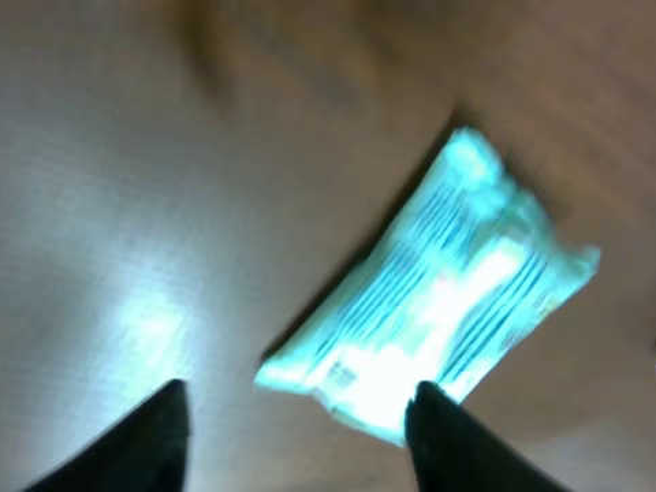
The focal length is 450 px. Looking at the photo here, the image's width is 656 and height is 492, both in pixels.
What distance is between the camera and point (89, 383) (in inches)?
7.02

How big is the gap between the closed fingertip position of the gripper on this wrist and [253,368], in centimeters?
10.8

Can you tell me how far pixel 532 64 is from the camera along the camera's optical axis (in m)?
0.171

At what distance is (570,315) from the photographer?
238 millimetres

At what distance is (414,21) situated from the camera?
153 millimetres

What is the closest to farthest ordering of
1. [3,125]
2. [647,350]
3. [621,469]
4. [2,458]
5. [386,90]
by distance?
[3,125]
[386,90]
[2,458]
[647,350]
[621,469]

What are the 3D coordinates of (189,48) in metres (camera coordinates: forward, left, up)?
(0.137, 0.044, 0.062)

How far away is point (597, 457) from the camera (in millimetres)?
306

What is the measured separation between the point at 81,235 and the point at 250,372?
9.3cm

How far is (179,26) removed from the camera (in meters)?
0.134

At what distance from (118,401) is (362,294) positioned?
115mm

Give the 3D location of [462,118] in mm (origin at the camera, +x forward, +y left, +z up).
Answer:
(173, -51, 49)

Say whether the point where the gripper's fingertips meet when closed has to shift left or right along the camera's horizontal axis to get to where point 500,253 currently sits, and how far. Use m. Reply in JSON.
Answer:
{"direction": "right", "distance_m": 0.071}

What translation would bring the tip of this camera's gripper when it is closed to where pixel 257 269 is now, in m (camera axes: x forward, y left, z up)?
(0.082, 0.021, 0.024)

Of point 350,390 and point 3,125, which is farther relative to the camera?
point 350,390

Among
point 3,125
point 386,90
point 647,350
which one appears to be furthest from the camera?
point 647,350

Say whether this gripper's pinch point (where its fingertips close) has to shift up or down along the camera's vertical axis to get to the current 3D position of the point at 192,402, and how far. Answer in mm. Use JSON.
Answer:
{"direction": "down", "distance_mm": 37}

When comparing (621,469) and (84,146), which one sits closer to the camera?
(84,146)

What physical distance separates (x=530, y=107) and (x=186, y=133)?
13.2 cm

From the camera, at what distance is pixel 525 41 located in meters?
0.166

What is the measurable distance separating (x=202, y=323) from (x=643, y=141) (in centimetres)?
20.5

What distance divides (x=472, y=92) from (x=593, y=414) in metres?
0.227

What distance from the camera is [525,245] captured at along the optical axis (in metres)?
0.168

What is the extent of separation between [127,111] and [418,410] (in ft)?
0.406

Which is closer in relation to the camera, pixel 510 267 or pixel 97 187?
pixel 97 187

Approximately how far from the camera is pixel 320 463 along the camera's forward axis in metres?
0.237

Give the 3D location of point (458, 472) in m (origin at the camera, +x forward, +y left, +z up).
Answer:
(0.066, -0.019, -0.033)
